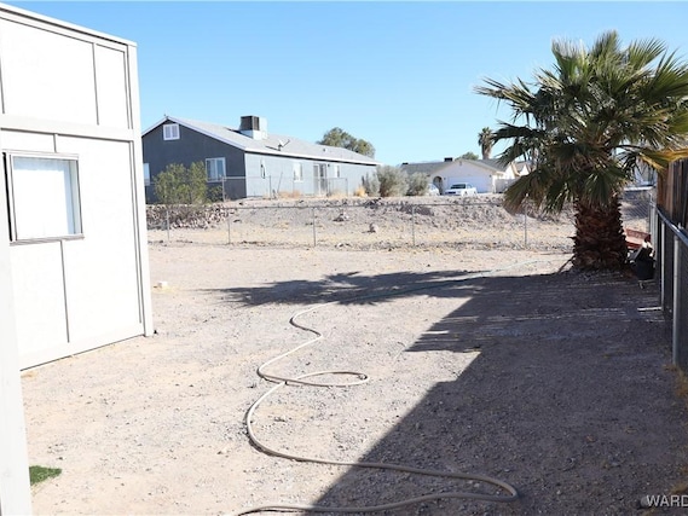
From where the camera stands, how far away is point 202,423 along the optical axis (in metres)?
5.49

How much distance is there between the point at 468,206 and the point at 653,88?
1619 cm

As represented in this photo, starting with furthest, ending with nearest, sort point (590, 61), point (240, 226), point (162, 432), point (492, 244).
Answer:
point (240, 226) > point (492, 244) > point (590, 61) > point (162, 432)

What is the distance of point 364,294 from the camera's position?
12.0m

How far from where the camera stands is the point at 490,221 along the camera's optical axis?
26.4 meters

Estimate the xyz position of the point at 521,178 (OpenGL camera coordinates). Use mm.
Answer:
(3238, 1455, -11852)

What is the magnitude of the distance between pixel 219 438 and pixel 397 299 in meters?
6.45

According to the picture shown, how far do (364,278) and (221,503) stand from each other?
1032 centimetres

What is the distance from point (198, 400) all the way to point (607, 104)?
8531 mm

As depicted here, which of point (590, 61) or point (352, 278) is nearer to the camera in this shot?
point (590, 61)

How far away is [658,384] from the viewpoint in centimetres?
580

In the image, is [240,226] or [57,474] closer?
[57,474]

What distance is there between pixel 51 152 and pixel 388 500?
574 centimetres

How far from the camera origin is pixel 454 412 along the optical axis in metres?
5.45

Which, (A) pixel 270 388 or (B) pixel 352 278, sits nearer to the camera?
(A) pixel 270 388

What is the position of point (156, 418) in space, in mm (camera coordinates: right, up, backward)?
(-1652, -1418, -5647)

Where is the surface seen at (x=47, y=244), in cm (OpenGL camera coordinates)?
(-349, 16, -752)

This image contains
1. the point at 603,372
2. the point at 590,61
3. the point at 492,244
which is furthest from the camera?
the point at 492,244

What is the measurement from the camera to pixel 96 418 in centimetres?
571

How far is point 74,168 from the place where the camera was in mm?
7825

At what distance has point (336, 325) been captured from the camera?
30.4 ft

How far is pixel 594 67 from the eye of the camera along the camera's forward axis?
11183 mm

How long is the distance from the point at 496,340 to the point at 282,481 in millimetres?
4194
